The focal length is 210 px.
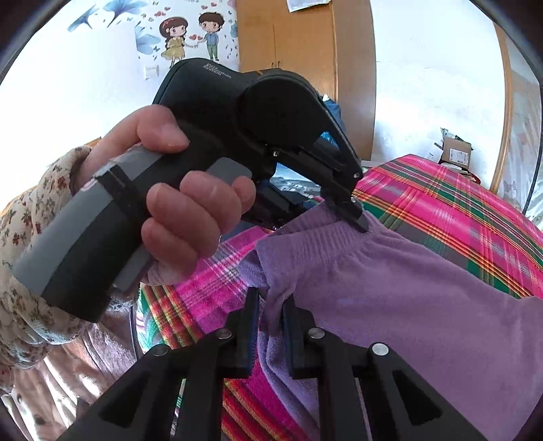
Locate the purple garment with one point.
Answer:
(407, 305)

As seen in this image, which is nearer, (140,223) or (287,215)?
(140,223)

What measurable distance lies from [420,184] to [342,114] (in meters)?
0.836

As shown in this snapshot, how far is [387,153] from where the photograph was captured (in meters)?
1.259

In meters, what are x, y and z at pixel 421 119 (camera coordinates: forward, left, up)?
(0.918, -0.989, 0.779)

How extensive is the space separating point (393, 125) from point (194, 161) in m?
1.557

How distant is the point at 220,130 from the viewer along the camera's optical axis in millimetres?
86

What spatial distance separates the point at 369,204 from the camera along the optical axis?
0.864 feet

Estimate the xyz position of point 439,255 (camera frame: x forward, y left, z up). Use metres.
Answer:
(0.163, -0.176, -0.018)

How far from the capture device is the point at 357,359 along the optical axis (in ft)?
0.209

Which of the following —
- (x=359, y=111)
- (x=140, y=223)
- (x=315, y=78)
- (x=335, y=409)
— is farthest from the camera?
(x=359, y=111)

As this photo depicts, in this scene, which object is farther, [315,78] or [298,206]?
[315,78]

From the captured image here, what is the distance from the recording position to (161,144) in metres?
0.071

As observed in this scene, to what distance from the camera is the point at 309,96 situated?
0.080m

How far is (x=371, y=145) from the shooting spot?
1.315 m

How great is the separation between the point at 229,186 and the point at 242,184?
10 millimetres

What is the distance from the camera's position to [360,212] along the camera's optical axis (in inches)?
6.10

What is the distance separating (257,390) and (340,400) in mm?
83
